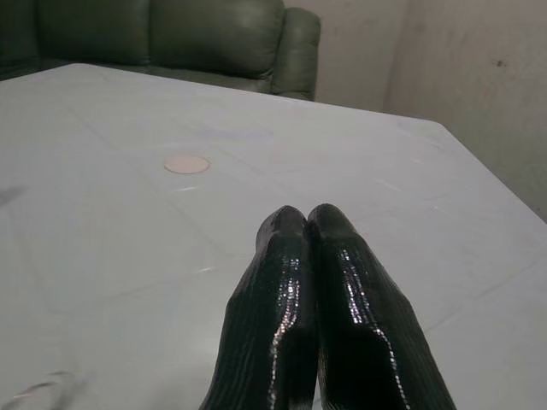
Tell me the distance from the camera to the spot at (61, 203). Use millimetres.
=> 288 mm.
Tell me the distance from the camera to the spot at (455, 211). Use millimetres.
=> 367 mm.
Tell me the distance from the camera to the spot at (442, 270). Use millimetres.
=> 274 mm.
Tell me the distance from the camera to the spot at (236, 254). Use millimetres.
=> 260 mm.
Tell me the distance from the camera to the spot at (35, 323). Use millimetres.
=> 191 mm.
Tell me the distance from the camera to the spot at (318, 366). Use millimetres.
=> 65 mm.
